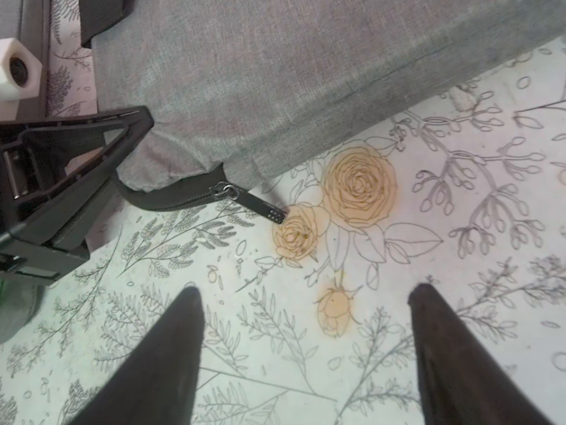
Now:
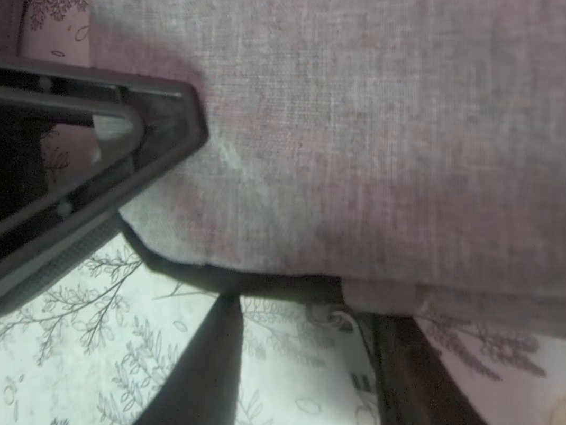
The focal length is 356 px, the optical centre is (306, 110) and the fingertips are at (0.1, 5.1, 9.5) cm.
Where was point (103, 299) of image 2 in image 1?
[92, 294]
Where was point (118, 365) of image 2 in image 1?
[102, 327]
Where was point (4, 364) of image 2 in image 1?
[39, 371]
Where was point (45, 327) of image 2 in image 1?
[62, 331]
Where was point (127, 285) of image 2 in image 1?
[103, 277]
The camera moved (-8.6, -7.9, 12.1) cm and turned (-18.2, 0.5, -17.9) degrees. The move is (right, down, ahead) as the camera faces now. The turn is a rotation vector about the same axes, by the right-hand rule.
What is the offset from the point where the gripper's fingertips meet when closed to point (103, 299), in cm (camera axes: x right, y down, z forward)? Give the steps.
In image 1: (92, 294)
Lens distortion: small
Corrected for the turn = (92, 294) rotated by (18.2, -0.5, 17.9) degrees = (78, 102)
Shift in y = 102 − 299 = -197 px
Pixels from centre = 102 − 110 = -8 px
Depth = (focal length × move down − pixels from centre × move ahead) ÷ shift = (356 × (-7.9) − (-8) × 12.1) ÷ (-197) = (-2812.4 − (-96.8)) ÷ (-197) = -2715.6 ÷ (-197) = 13.8 cm
Right of the camera ≈ -7.9 cm
Down from the camera ≈ 6.9 cm
Offset = (right, down, depth) − fingertips = (-7.9, 6.9, 13.8) − (0.1, 5.1, 9.5) = (-8.0, 1.8, 4.3) cm
Is that point where the fingertips would close? no
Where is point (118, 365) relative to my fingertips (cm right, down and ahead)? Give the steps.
In image 1: (102, 327)
Lens distortion: small
Corrected for the turn = (102, 327) rotated by (18.2, -0.5, 17.9) degrees = (83, 132)
Shift in y = 132 − 365 = -233 px
Pixels from centre = 132 − 110 = 22 px
Depth = (focal length × move down − pixels from centre × move ahead) ÷ shift = (356 × (-7.9) − 22 × 12.1) ÷ (-233) = (-2812.4 − 266.2) ÷ (-233) = -3078.6 ÷ (-233) = 13.2 cm
Right of the camera ≈ -7.0 cm
Down from the camera ≈ 8.9 cm
Offset = (right, down, depth) − fingertips = (-7.0, 8.9, 13.2) − (0.1, 5.1, 9.5) = (-7.1, 3.8, 3.7) cm
Is that point where the fingertips would close? no
